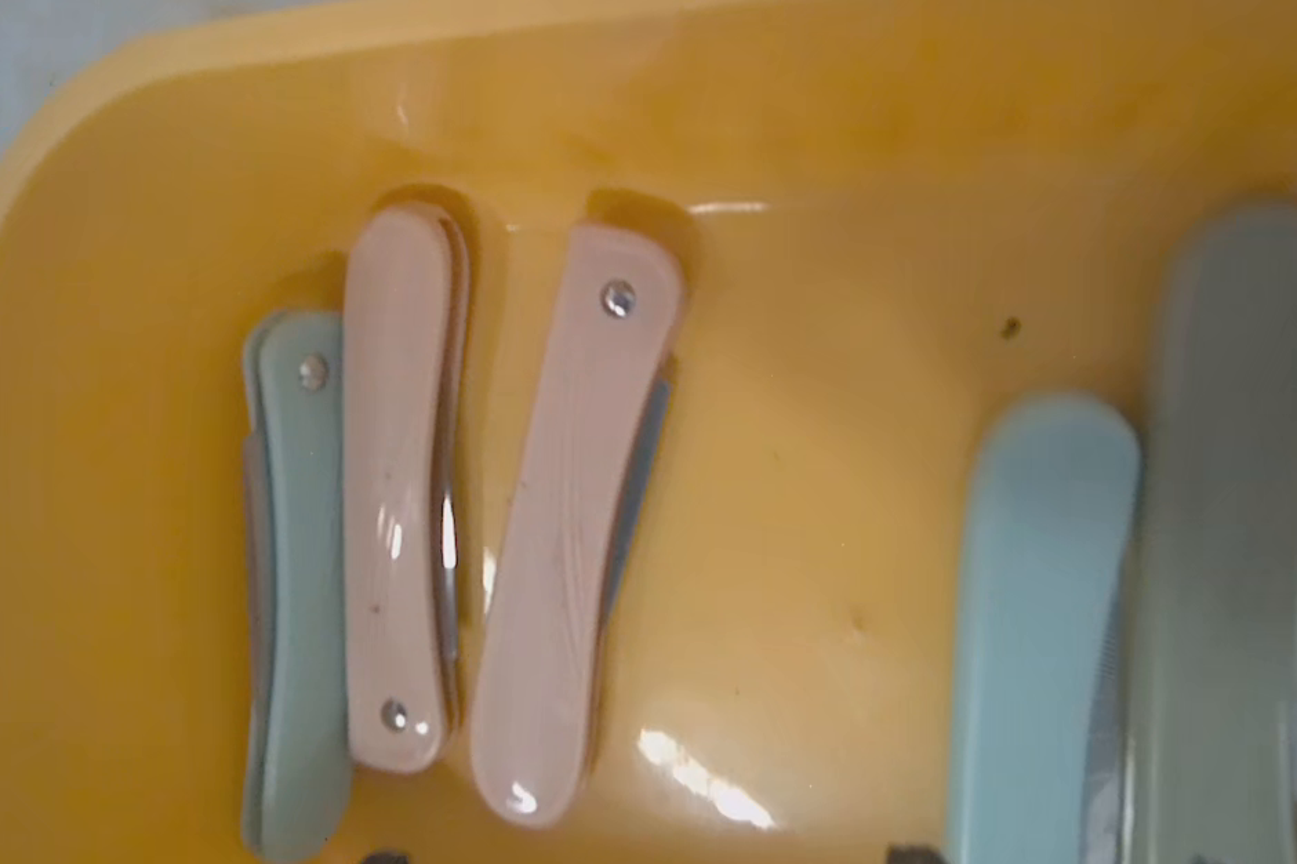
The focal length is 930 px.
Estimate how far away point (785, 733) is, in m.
0.159
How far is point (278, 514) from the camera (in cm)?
15.1
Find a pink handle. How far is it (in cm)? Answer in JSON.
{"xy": [622, 278], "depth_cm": 15.3}
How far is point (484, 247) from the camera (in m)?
0.166
